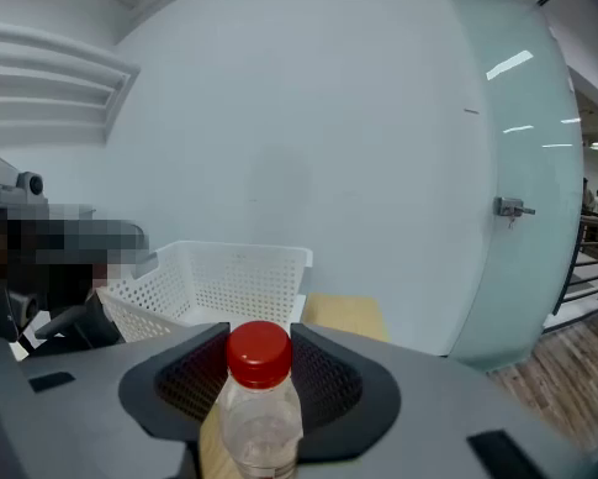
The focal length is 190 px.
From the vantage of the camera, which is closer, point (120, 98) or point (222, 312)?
point (222, 312)

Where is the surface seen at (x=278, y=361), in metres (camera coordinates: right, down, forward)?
(-0.008, 0.059, 0.082)

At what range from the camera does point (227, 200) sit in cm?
88.9

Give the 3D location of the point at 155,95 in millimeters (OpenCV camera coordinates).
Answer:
(-829, -881, 735)

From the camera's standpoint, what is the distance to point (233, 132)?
0.78m

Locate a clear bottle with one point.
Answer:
[262, 425]

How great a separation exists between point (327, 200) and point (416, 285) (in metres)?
0.61

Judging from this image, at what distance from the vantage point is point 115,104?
0.76m

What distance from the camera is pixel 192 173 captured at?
2.848 feet

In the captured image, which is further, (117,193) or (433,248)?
(117,193)

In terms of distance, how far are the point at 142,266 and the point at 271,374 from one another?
40.5cm

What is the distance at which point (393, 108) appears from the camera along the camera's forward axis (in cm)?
66.6

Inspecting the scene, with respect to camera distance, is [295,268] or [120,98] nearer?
[295,268]

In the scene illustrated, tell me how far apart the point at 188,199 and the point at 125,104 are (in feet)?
3.04

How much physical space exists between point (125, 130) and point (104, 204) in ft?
2.12

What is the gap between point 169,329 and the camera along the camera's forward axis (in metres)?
0.18

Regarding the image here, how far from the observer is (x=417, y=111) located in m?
0.66

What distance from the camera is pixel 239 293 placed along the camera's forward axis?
453mm
